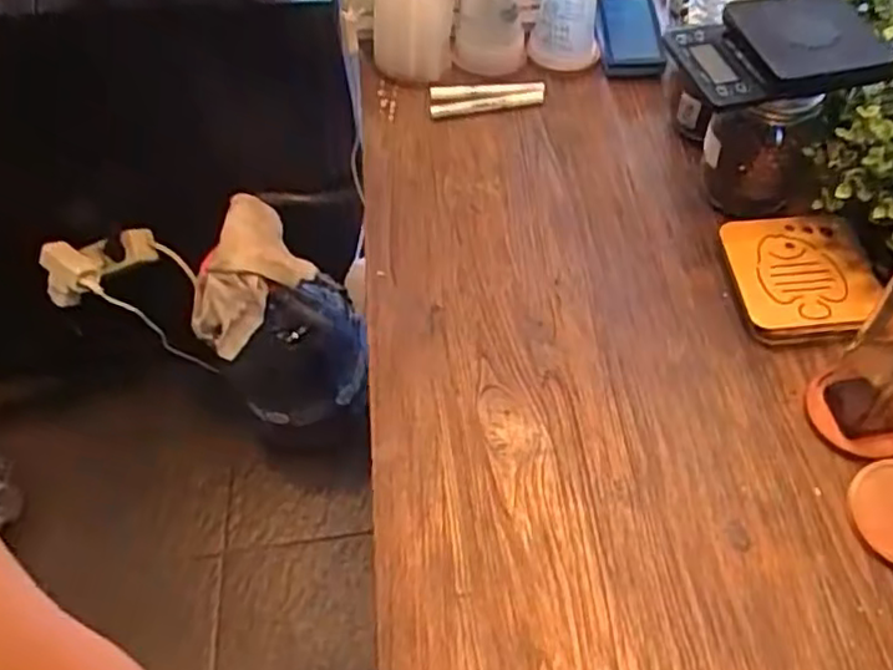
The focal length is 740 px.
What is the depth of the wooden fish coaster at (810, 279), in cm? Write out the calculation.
Endpoints: (732, 285), (883, 285)
Real size ≈ 15.5 cm
Size in pixels = 883 - 732 = 151 px
Depth = focal length * real size / size in pixels = 740 * 15.5 / 151 = 76.0 cm
